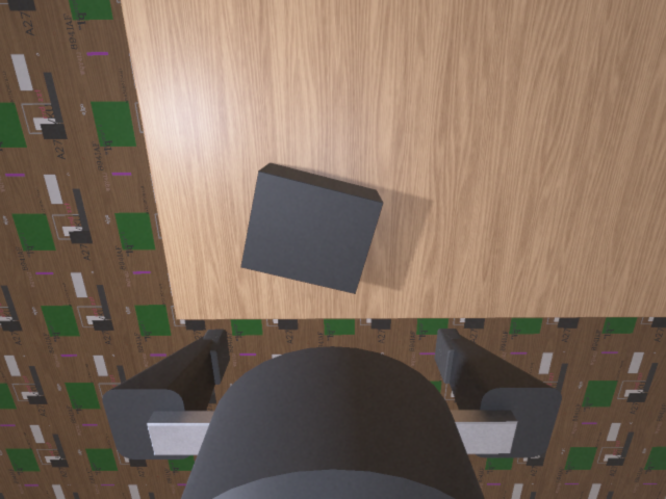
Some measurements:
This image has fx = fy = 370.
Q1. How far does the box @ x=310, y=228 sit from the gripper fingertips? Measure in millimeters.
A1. 263 millimeters

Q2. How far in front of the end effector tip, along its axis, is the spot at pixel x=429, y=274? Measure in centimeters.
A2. 33.3 centimeters

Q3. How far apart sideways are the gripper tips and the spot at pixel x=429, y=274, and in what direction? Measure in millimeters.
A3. right by 138 millimeters

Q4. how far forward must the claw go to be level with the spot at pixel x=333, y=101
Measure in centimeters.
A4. 34.1 centimeters

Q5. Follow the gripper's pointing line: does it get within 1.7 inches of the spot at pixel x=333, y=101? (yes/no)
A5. no

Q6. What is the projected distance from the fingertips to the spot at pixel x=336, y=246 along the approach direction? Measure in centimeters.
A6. 25.9 centimeters

